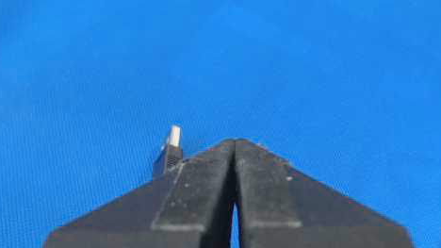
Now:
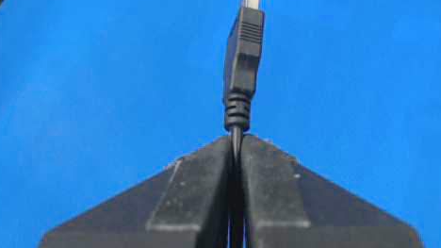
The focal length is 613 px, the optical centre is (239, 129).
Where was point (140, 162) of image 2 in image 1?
[105, 161]
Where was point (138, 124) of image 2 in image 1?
[108, 124]
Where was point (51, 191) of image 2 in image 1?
[0, 175]
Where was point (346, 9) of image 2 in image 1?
[335, 55]
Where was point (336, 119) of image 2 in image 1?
[318, 154]
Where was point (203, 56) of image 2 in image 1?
[187, 71]
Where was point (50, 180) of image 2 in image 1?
[1, 163]
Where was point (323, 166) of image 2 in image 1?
hidden
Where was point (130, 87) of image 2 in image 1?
[106, 86]
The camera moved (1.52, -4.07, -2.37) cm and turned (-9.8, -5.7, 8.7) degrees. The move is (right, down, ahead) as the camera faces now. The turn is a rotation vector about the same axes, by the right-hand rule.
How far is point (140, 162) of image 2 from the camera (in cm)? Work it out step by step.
In image 1: (105, 161)
Lens distortion: small
With the camera's turn undone = (105, 161) rotated by (9.8, 5.7, -8.7) degrees = (166, 72)
Shift in y = 72 − 162 = -90 px
Pixels from centre = 72 − 129 = -57 px
Depth = (focal length × move down − pixels from centre × move ahead) / shift = (613 × (-4.07) − (-57) × (-2.37)) / (-90) = (-2494.91 − 135.09) / (-90) = -2630 / (-90) = 29.2 cm
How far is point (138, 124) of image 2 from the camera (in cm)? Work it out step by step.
In image 1: (108, 124)
Lens distortion: small
With the camera's turn undone = (108, 124) rotated by (9.8, 5.7, -8.7) degrees = (162, 35)
Shift in y = 35 − 124 = -89 px
Pixels from centre = 35 − 129 = -94 px
Depth = (focal length × move down − pixels from centre × move ahead) / shift = (613 × (-4.07) − (-94) × (-2.37)) / (-89) = (-2494.91 − 222.78) / (-89) = -2717.69 / (-89) = 30.5 cm
